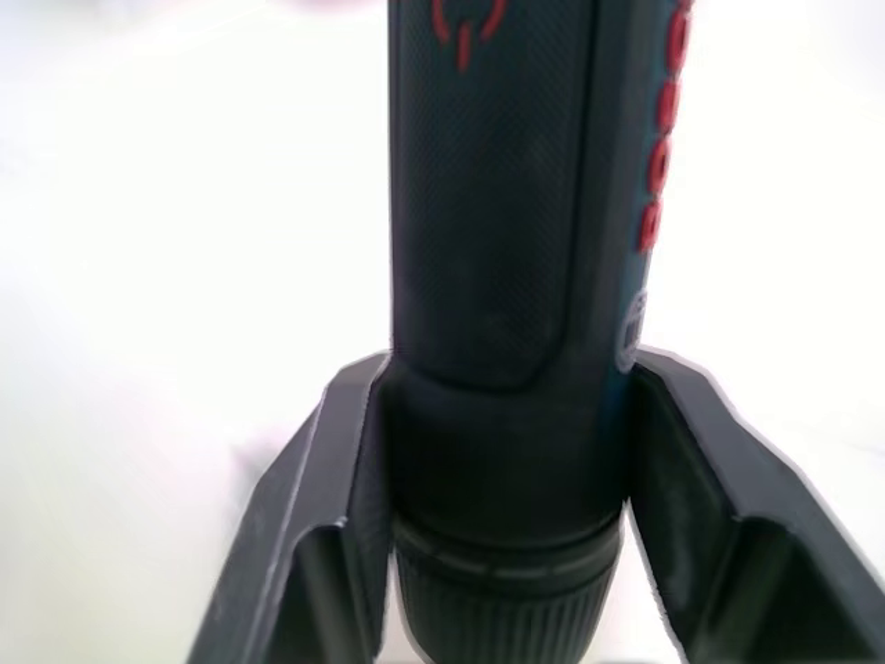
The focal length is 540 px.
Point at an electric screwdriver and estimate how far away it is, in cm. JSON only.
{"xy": [533, 109], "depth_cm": 5.6}
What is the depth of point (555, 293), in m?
0.062
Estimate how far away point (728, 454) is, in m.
0.061
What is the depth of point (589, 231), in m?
0.061
